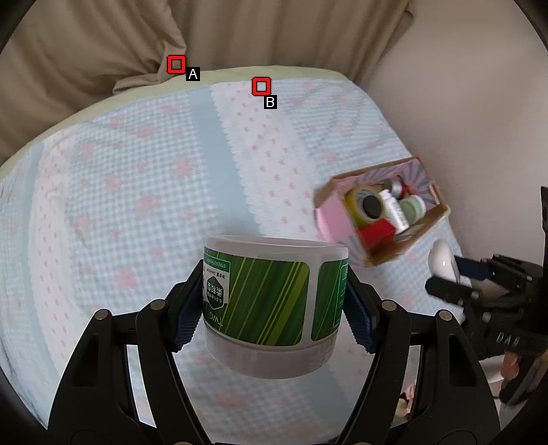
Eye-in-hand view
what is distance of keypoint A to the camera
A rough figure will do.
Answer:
49 centimeters
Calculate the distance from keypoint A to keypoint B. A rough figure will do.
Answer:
29 centimeters
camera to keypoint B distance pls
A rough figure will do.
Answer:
56 centimeters
